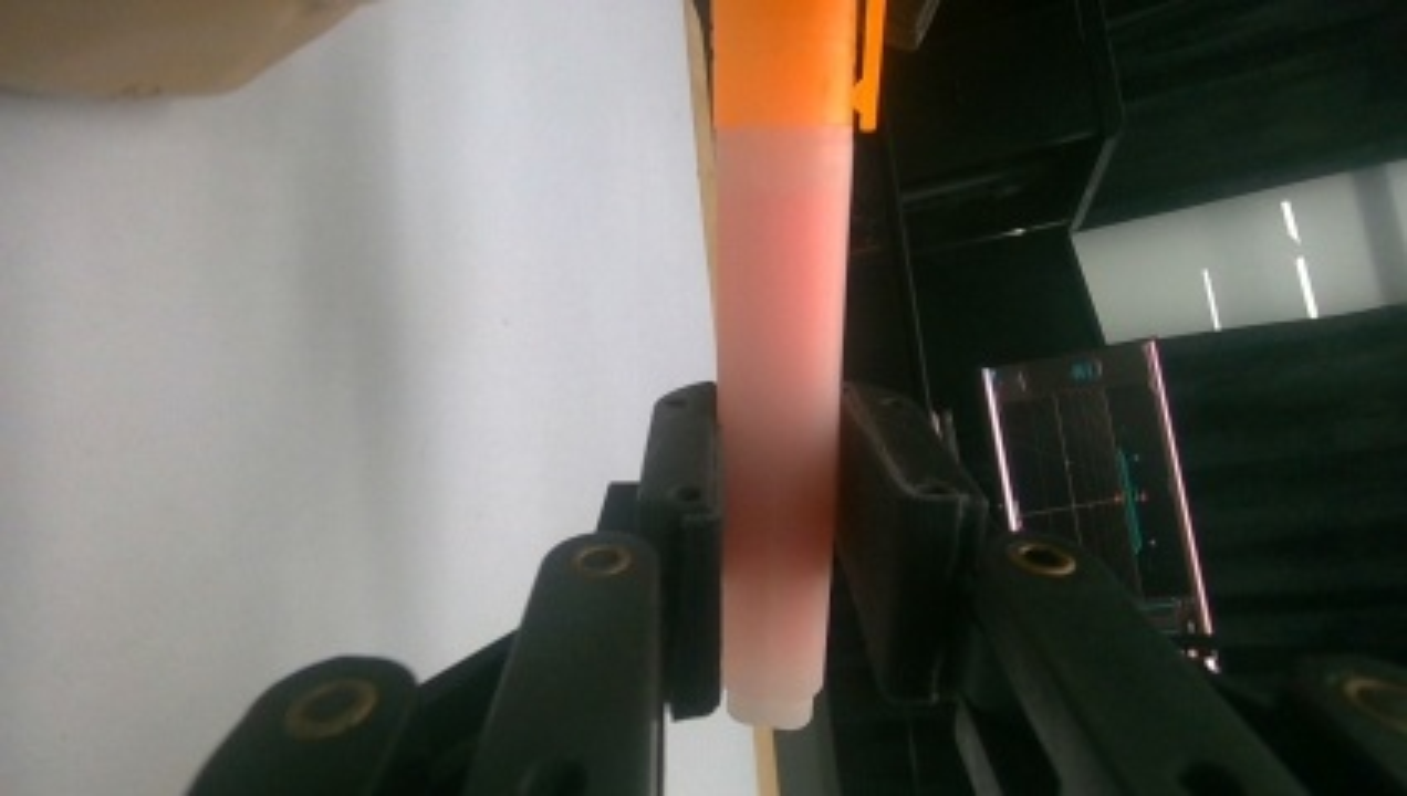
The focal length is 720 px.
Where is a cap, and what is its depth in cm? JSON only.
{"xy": [784, 61], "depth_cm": 8.7}
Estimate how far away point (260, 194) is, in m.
0.164
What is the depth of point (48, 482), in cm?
11.8
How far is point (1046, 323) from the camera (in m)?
1.836
